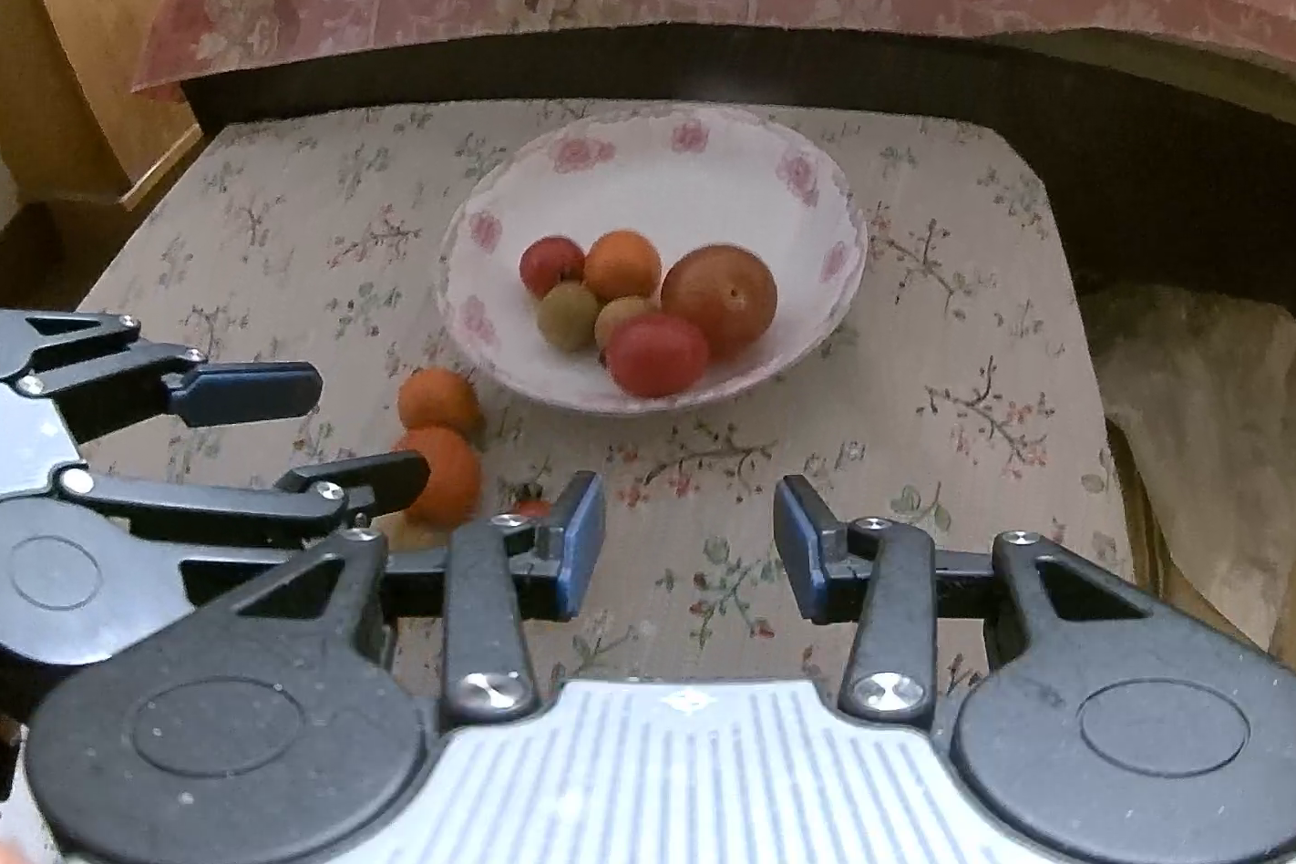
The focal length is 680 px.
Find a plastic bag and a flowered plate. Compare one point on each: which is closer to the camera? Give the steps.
Plastic bag: at (1215, 388), depth ≈ 47.6 cm
Flowered plate: at (678, 174), depth ≈ 33.5 cm
Comparison: 33.5 < 47.6
Closer to the camera: flowered plate
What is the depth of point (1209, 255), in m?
0.381
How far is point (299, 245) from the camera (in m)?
0.348
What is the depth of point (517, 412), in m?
0.266
